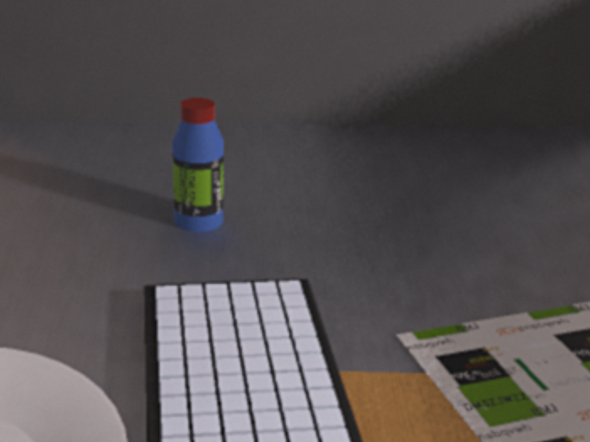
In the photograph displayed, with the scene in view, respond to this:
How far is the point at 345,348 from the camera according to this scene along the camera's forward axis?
0.613 m

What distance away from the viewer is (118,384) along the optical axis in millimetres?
562

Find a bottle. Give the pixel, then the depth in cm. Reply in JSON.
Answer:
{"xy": [197, 167], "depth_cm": 73.0}

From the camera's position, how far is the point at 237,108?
3.250 feet

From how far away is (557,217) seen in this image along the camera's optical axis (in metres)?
0.818

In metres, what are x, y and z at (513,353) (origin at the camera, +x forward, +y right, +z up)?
(0.617, 0.157, -0.096)

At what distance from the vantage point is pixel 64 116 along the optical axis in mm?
977

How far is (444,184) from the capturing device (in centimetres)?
87.4

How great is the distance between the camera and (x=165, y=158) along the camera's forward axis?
90.0 centimetres

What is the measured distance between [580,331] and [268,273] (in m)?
0.245

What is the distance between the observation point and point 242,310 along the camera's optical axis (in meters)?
0.621

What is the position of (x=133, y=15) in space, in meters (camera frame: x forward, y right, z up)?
(0.931, -0.178, 0.225)
